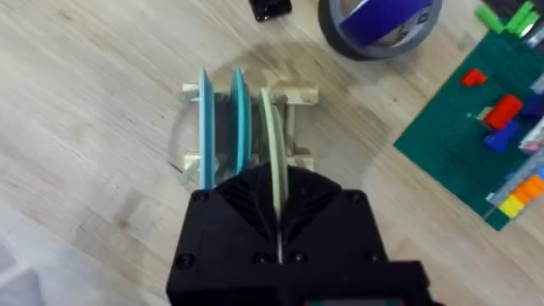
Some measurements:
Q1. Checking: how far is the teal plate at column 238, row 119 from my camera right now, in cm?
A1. 22

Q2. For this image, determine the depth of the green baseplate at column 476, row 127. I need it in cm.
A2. 32

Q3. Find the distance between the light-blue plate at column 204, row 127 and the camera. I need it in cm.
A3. 19

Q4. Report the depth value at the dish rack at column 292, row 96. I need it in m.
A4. 0.29

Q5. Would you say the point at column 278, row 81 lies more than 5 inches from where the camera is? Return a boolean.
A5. True

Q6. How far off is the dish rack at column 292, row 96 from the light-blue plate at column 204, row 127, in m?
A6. 0.12

